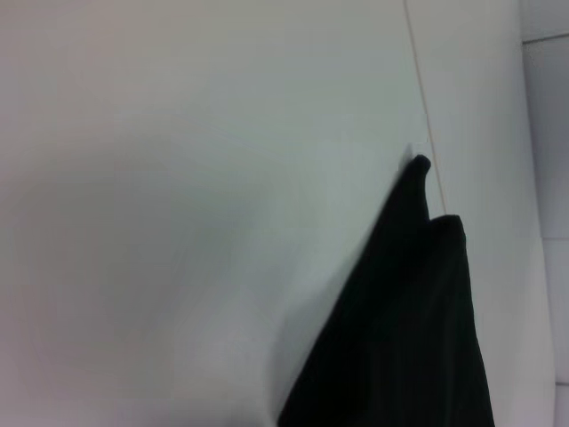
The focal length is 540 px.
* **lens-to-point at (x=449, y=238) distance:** 341 mm
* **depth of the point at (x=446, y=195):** 419 mm
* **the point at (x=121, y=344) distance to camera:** 131 mm
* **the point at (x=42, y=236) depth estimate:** 113 mm
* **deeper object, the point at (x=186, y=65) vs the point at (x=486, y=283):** The point at (x=486, y=283)
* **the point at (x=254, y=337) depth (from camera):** 183 mm
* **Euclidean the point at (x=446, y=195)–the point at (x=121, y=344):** 336 mm
